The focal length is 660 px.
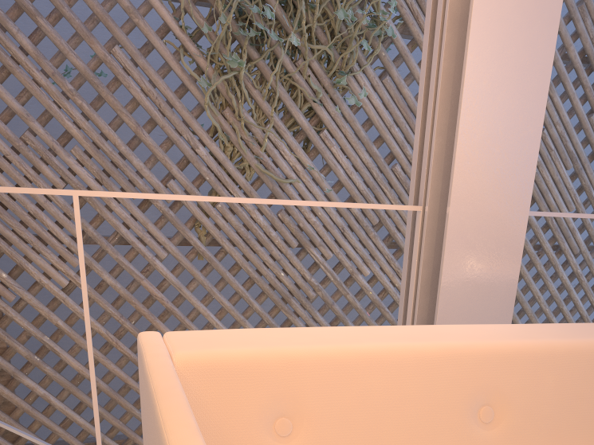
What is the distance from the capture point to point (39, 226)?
93.7 inches

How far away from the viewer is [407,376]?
2.32 ft

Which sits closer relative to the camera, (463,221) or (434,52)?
(463,221)

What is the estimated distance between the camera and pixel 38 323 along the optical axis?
243cm

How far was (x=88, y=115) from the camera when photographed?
7.99 feet

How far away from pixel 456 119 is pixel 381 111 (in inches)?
64.5

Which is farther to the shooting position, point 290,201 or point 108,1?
point 108,1

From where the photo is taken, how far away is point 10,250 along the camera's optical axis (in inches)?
92.3

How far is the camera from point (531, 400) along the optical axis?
0.74 metres

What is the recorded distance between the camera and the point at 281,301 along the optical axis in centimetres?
271

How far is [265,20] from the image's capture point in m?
2.69

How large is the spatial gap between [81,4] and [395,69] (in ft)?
5.85

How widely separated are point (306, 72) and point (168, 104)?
50 centimetres

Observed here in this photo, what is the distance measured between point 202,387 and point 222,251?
6.68ft

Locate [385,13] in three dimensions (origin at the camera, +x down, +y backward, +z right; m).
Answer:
(-0.70, -2.79, 0.32)

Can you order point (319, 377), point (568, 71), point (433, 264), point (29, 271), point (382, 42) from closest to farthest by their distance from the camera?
1. point (319, 377)
2. point (433, 264)
3. point (29, 271)
4. point (382, 42)
5. point (568, 71)

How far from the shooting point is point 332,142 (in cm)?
276

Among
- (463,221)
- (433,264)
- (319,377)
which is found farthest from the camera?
(433,264)

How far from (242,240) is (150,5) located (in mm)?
793

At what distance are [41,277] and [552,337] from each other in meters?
1.98

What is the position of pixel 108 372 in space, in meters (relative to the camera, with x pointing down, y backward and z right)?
(0.55, -2.53, -0.73)

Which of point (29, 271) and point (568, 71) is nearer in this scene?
point (29, 271)

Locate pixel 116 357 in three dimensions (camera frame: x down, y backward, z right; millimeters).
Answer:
(767, -3917, -1072)
